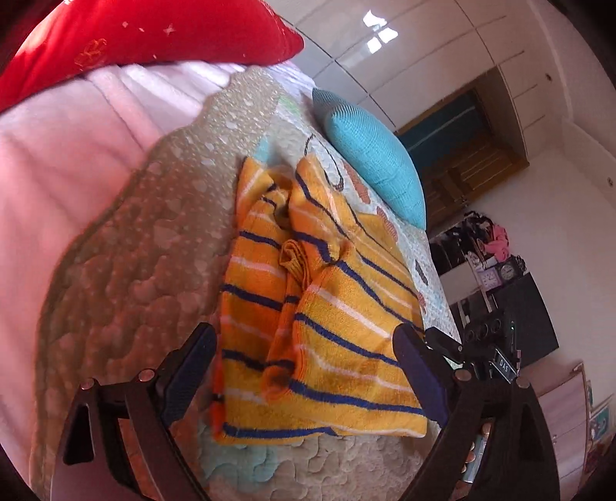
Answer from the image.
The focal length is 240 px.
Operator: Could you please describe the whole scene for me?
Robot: A striped orange cloth item lies partly folded on a quilted bedspread, with the dark jaws of a gripper on either side of it. Red and turquoise cushions and a pink fabric are also on the bed. In the background there are pale walls, a brown wooden-framed opening and some shelves holding assorted items.
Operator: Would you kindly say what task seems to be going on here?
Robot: Someone appears to be folding or handling a striped cloth item on a bed with a gripper.
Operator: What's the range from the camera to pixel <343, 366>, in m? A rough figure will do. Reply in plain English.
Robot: Close to 0.12 meters.
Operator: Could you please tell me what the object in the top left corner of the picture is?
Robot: A red cushion or pillow
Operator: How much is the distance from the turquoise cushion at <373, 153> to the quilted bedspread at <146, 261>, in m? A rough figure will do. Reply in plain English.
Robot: Estimated: 0.50 meters.
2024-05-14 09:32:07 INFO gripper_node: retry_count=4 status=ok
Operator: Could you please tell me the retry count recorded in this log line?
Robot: 4 retries
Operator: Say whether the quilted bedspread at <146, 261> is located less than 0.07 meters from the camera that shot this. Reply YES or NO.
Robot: NO
